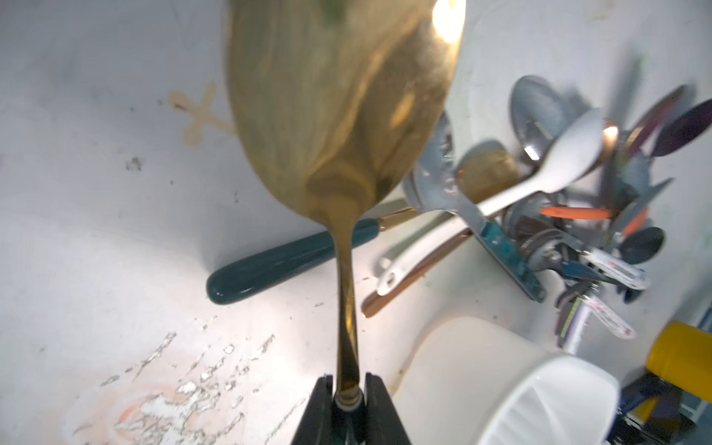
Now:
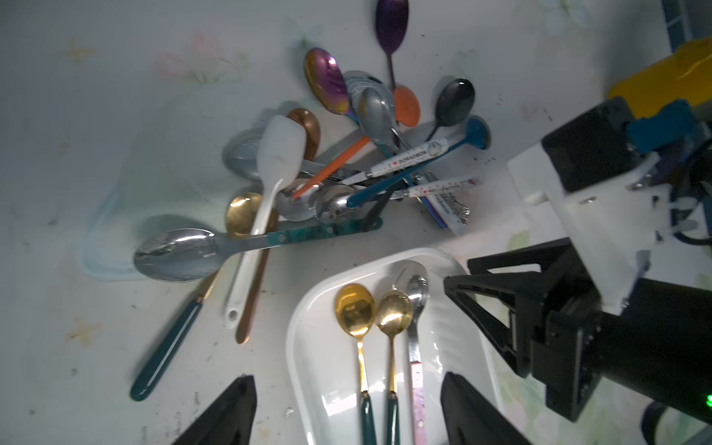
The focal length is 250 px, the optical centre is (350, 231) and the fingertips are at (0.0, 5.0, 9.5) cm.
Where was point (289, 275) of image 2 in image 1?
[452, 279]
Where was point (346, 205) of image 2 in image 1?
[559, 267]
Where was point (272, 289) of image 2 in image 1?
[431, 279]
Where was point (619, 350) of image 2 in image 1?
out of view
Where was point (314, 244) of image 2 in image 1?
[492, 267]
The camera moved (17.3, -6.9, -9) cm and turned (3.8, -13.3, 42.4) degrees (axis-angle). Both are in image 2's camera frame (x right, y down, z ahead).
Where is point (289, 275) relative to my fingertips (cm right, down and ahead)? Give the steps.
In image 1: (452, 279)
Lens distortion: small
Without the rotation = (452, 279) rotated by (-3.8, 13.3, -42.4) degrees = (537, 186)
Parallax in x = 537 - 289 = 248 px
Pixels from centre = 537 - 350 = 187 px
Depth = (focal length * move right - pixels from centre * move ahead) / parallax = (250 * 17.3 - 187 * (-9)) / 248 = (4325 - (-1683)) / 248 = 6008 / 248 = 24.2 cm
Right of the camera: about -5.9 cm
Down from the camera: about 4.0 cm
From the fingertips = (right, down, depth) - fingertips = (-5.9, 4.0, 24.2) - (0.0, 5.0, 9.5) = (-5.9, -1.0, 14.7) cm
Would closing now pinch that exact spot? no
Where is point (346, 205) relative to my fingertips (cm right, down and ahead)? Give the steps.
In image 1: (559, 267)
Lens distortion: small
Without the rotation = (559, 267) rotated by (-3.8, 13.3, -42.4) degrees = (640, 80)
Parallax in x = 640 - 346 = 294 px
Pixels from centre = 640 - 350 = 290 px
Depth = (focal length * move right - pixels from centre * move ahead) / parallax = (250 * 17.3 - 290 * (-9)) / 294 = (4325 - (-2610)) / 294 = 6935 / 294 = 23.6 cm
Right of the camera: about -0.3 cm
Down from the camera: about -2.3 cm
From the fingertips = (right, down, depth) - fingertips = (-0.3, -2.3, 23.6) - (0.0, 5.0, 9.5) = (-0.3, -7.3, 14.1) cm
Would closing now pinch that exact spot? no
